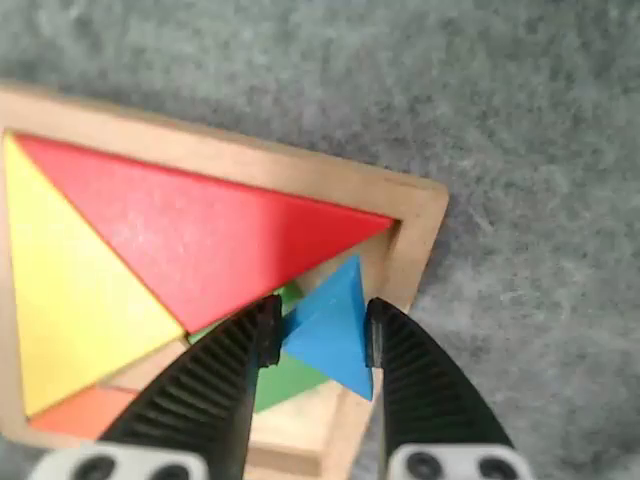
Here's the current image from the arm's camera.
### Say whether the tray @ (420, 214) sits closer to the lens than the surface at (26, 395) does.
yes

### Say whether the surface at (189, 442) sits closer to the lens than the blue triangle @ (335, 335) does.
yes

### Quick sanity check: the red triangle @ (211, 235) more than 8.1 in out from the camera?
no

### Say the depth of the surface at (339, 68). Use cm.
11.4 cm

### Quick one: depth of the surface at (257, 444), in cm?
17.0 cm

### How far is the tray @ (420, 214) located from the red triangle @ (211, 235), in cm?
5.6 cm

